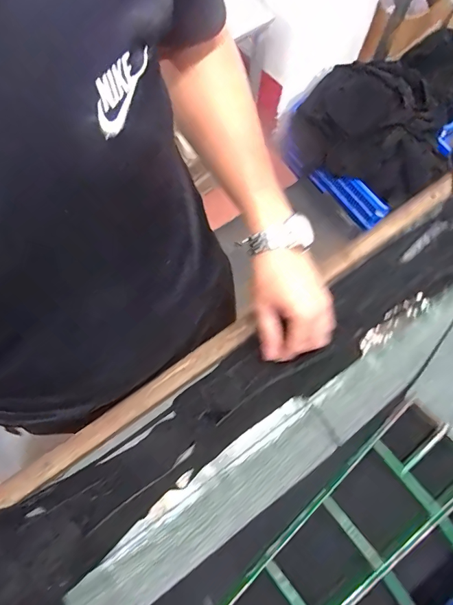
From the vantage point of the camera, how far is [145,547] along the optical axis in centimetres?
43.8

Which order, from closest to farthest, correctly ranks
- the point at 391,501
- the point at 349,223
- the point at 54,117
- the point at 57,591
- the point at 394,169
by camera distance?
the point at 54,117, the point at 57,591, the point at 391,501, the point at 394,169, the point at 349,223

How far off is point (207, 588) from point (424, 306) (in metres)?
0.452

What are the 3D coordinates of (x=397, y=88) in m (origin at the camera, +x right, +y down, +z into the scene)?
(0.620, -0.771, 1.445)

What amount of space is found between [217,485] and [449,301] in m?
0.405

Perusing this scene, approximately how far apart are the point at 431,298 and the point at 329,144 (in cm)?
117.8

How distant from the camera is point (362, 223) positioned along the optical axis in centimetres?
161.7

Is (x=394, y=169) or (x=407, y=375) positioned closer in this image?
(x=407, y=375)

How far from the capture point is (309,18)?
1510mm

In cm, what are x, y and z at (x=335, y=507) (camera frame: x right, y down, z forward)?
(11.9, 22.2, 42.5)

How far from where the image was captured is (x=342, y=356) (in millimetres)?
538

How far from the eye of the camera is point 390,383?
0.493 metres

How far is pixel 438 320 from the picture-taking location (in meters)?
0.551

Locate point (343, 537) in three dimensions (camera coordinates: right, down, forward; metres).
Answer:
(0.125, 0.250, 0.418)

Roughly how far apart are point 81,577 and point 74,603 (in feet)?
0.074

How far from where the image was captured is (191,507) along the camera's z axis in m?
0.455

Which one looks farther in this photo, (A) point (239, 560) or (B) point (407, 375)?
(B) point (407, 375)

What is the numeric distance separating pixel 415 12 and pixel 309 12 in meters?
0.497

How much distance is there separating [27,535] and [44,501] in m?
0.037

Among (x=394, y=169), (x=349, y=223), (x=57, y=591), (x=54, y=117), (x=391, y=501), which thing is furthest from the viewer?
(x=349, y=223)

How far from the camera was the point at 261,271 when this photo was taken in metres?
0.429

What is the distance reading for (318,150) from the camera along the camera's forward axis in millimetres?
1594

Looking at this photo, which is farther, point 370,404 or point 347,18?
point 347,18
